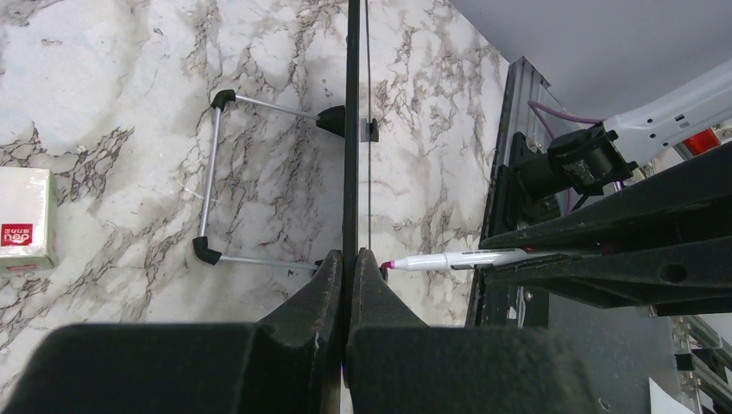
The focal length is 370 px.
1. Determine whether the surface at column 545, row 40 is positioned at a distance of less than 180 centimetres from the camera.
yes
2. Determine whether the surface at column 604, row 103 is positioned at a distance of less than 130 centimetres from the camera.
yes
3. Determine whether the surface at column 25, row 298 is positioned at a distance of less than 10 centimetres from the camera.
no
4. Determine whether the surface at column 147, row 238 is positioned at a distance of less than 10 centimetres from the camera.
no
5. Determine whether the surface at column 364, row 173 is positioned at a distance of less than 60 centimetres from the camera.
yes
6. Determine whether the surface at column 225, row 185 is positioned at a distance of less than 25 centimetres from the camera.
no
